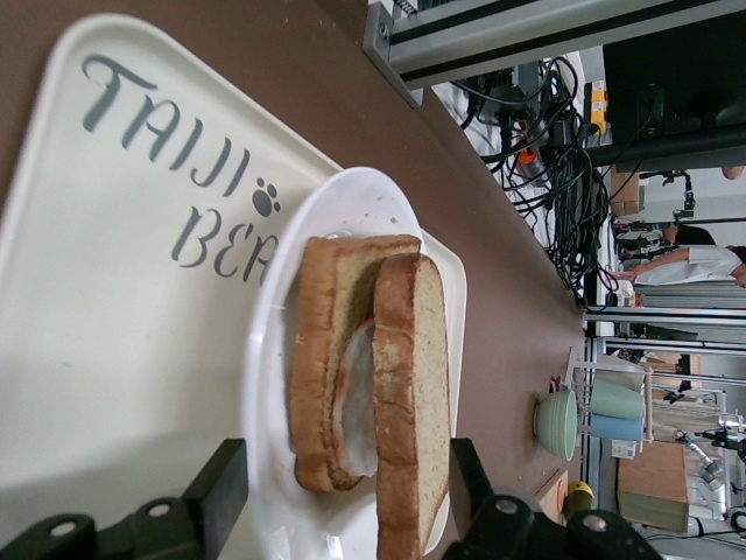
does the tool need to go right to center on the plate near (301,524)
no
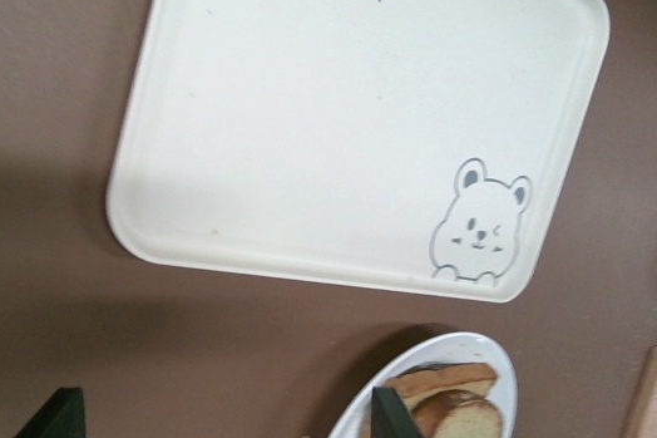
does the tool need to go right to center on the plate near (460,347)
yes
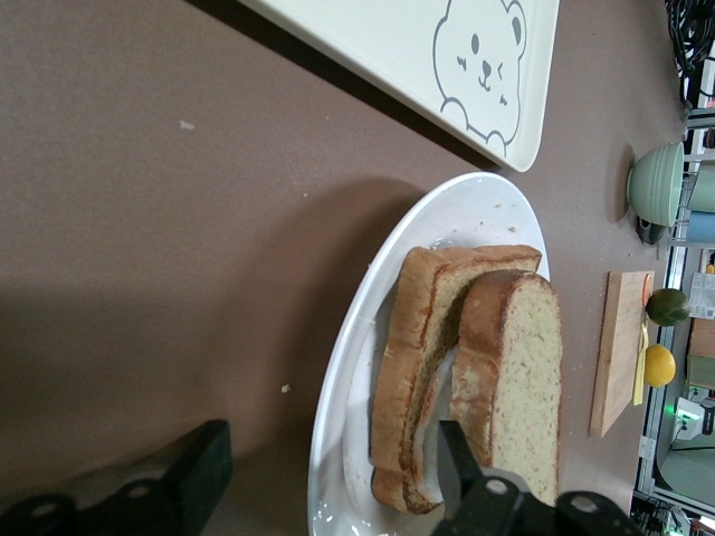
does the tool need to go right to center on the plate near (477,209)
yes
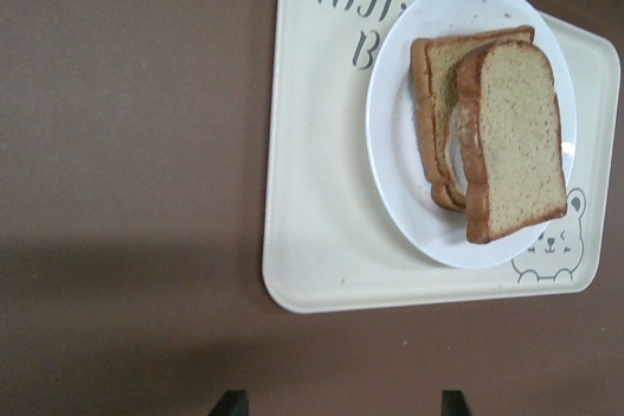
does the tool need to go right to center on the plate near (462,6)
yes
